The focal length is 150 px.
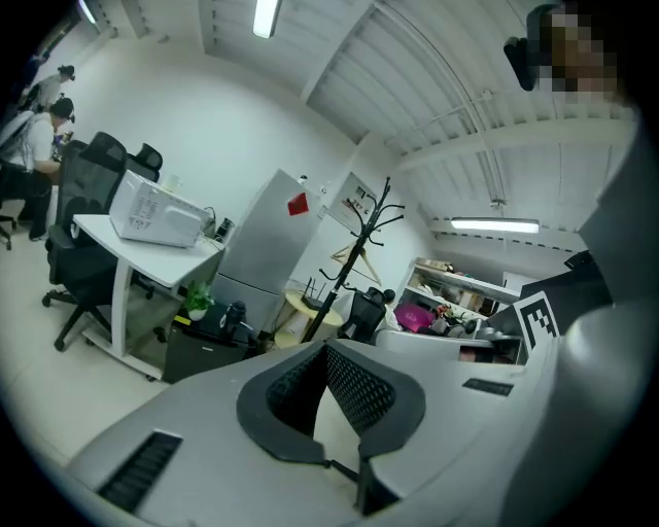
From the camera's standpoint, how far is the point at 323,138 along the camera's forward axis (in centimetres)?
164.9

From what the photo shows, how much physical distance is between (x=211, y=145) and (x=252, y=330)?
1.887 metres

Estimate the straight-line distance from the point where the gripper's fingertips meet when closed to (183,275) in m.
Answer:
0.711

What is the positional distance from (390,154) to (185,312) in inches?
105.99

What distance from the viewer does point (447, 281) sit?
2380mm

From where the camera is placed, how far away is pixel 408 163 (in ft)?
5.603

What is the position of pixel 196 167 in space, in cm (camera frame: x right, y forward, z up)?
(-132.4, 116.6, 92.6)

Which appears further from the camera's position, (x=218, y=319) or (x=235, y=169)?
(x=235, y=169)

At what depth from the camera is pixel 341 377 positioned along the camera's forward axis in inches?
3.23

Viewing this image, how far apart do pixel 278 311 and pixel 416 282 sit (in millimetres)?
2299

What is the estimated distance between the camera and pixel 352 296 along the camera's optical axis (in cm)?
197.2

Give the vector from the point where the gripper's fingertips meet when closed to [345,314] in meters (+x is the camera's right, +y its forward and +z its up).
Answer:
(0.246, 1.864, -0.695)

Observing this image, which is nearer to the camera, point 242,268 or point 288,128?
point 242,268

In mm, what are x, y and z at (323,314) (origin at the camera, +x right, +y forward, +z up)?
(-14, 887, -335)

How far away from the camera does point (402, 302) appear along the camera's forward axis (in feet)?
7.460

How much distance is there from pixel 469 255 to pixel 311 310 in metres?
3.047

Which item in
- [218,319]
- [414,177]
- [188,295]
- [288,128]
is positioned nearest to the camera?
[188,295]

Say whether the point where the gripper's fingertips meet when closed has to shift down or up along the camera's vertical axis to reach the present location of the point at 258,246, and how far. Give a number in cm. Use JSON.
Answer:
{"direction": "up", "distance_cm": 13.4}

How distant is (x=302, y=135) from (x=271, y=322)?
215.5 cm

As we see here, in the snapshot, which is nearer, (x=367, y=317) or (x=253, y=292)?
(x=253, y=292)

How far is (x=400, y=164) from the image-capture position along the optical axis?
183.7cm

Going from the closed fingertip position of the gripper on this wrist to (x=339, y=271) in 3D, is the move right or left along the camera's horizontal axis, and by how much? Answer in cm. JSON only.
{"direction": "right", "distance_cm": 14.4}

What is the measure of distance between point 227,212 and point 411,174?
2572mm

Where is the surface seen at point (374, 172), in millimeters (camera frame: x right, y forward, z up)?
(608, 1776, 1086)

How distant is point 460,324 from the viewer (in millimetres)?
726

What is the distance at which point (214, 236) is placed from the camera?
4.399ft

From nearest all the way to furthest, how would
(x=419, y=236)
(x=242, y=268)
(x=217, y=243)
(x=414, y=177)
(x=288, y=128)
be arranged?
(x=242, y=268) → (x=217, y=243) → (x=288, y=128) → (x=414, y=177) → (x=419, y=236)
